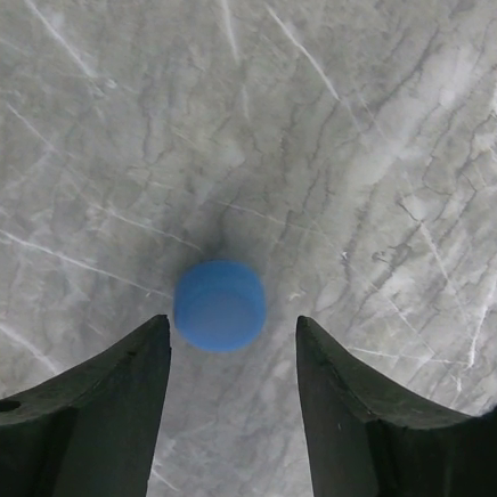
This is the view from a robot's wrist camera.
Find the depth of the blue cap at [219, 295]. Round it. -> 0.15 m.
